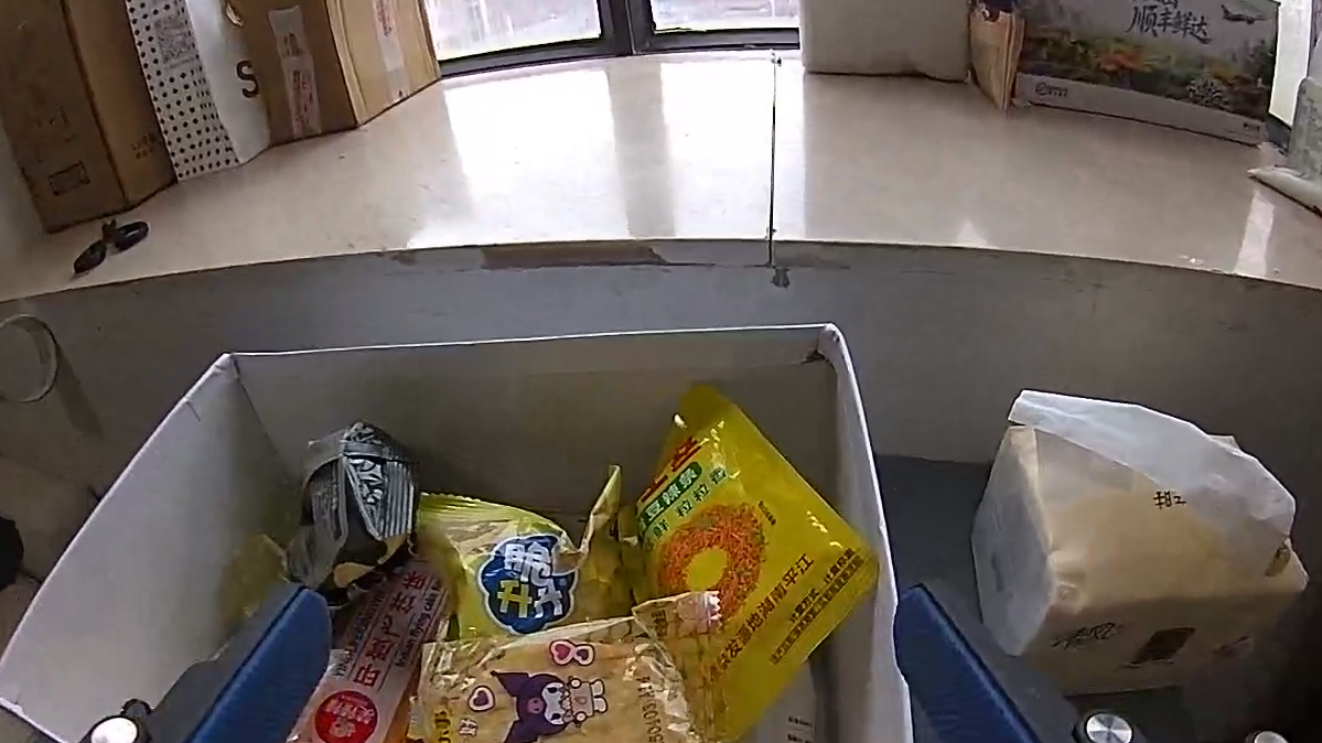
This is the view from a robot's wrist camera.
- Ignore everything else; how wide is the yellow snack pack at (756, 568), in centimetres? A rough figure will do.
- 7 centimetres
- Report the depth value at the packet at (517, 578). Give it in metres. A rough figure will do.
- 0.23 metres
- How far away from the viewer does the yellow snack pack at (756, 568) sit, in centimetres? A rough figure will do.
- 20 centimetres
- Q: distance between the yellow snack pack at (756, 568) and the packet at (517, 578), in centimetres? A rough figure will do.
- 8 centimetres
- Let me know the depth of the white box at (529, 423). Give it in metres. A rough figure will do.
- 0.30 metres
